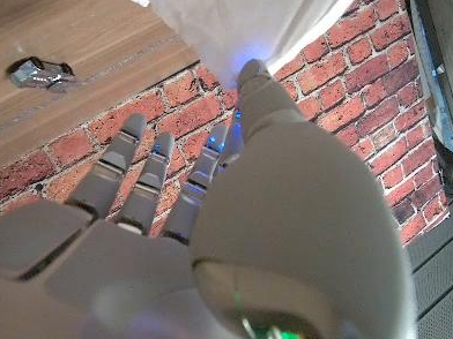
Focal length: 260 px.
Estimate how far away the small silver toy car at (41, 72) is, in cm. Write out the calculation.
True span ≈ 2.5 cm
Opposite edges: (40, 88), (43, 60)
Apparent span = √((43 - 40)² + (88 - 60)²) = 28 px
Distance = focal length × true span / apparent span = 260 × 2.5 / 28 = 23.2 cm
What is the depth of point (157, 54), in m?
0.419
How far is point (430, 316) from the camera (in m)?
1.295
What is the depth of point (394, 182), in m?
0.890
